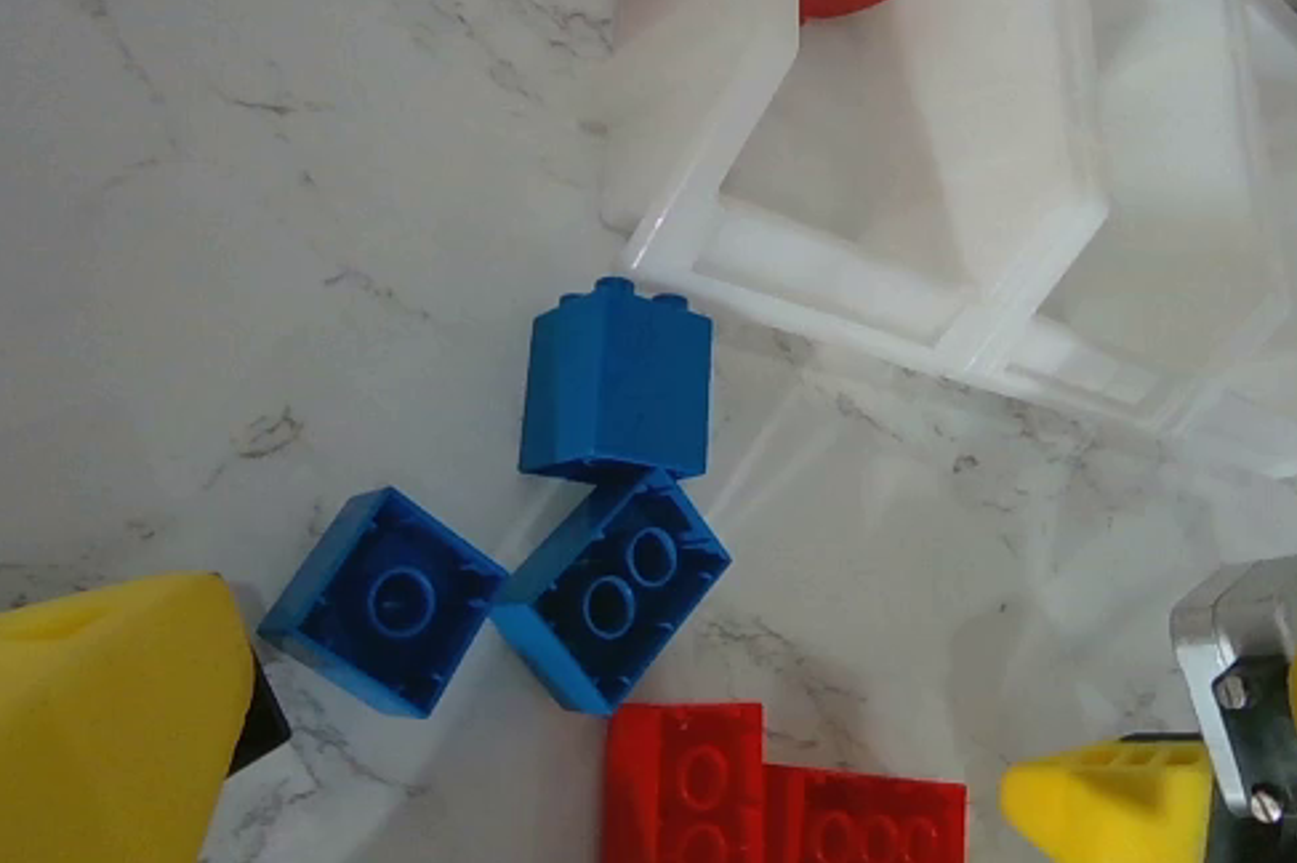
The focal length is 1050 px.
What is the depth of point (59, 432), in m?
0.184
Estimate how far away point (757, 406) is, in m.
0.298
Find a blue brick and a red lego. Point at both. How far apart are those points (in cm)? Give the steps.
Blue brick: pixel (384, 605), depth ≈ 19.6 cm
Red lego: pixel (683, 795), depth ≈ 22.8 cm
Gap in the image plane ≈ 7.4 cm
Depth gap = 22.8 - 19.6 = 3.2 cm
Total distance = √(gap in the image plane² + depth gap²) = √(7.4² + 3.2²) = 8.1 cm
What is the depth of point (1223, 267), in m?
0.385
